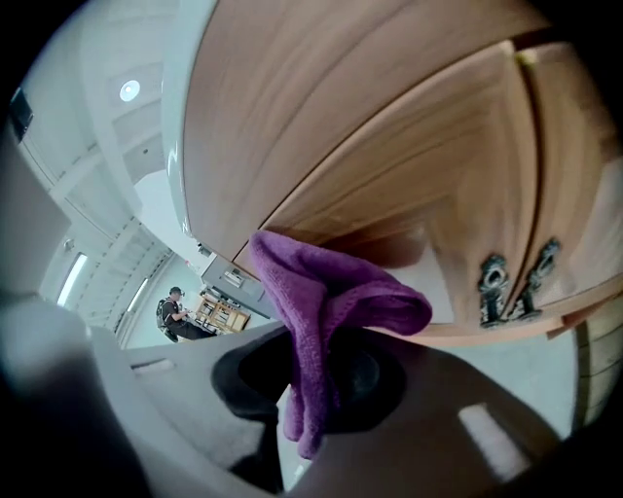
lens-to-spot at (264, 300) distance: 89.8 cm
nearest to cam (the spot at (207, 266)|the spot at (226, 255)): the spot at (226, 255)
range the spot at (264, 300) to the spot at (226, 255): 79.0 cm
